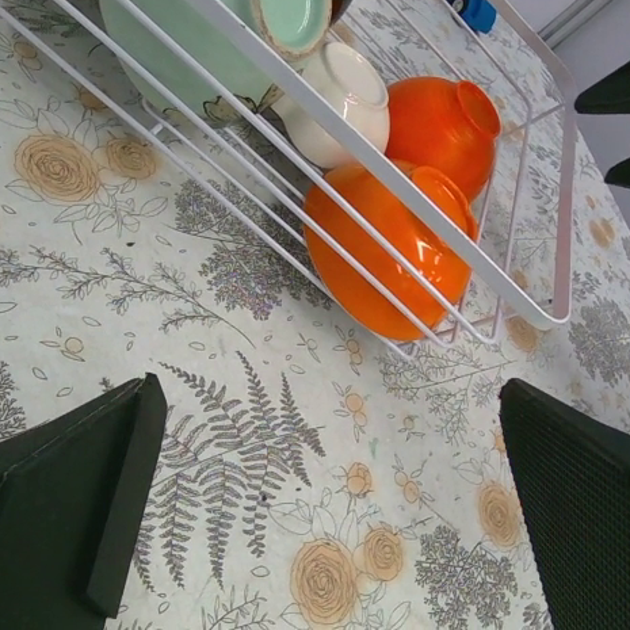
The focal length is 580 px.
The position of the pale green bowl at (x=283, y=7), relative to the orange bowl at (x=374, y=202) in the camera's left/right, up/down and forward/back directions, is 0.044 meters to the left, 0.079 meters up and 0.052 meters back.
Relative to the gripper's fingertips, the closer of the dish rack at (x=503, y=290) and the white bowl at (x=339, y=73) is the dish rack.
